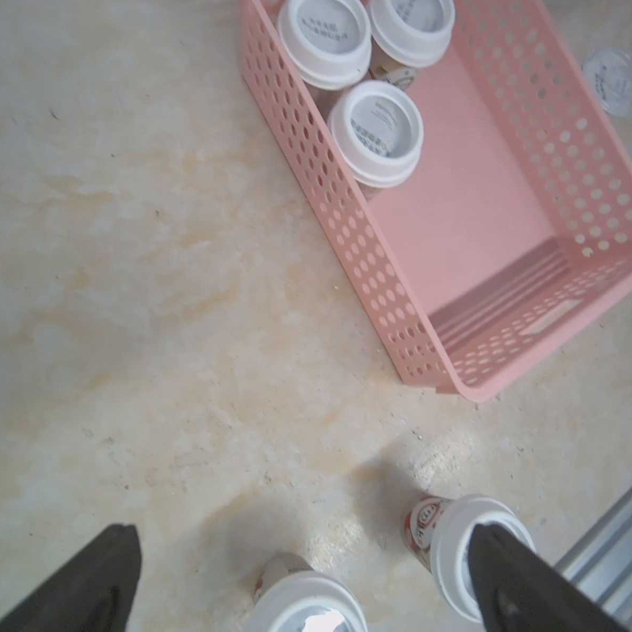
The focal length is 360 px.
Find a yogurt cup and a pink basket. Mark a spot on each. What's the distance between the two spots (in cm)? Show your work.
Yogurt cup: pixel (374, 121), depth ≈ 26.2 cm
Pink basket: pixel (488, 257), depth ≈ 34.9 cm
Gap in the image plane ≈ 15.2 cm
Depth gap = 34.9 − 26.2 = 8.7 cm
Straight-line distance = √(gap in the image plane² + depth gap²) = √(15.2² + 8.7²) = 17.5 cm
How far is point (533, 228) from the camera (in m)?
0.368
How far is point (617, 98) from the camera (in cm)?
35.0
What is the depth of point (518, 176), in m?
0.373
